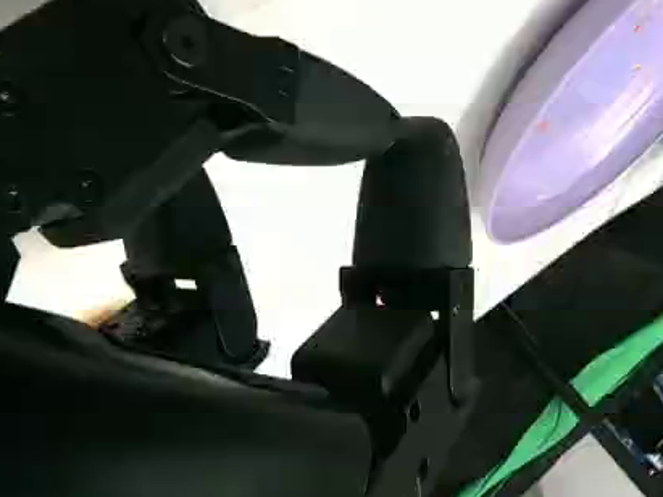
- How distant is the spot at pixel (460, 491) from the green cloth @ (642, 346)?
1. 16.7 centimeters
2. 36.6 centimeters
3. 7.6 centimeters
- 2.
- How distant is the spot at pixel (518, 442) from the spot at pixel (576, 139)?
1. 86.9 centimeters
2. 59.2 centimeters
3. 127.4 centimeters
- 2.
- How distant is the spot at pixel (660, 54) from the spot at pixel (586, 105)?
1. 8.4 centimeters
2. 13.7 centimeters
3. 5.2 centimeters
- 3.
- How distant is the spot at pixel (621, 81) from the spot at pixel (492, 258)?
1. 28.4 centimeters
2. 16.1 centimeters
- 2.
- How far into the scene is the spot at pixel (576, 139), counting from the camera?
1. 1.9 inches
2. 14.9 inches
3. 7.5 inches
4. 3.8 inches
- 2.
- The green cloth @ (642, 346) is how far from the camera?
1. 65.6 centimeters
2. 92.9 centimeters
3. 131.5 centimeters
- 2.
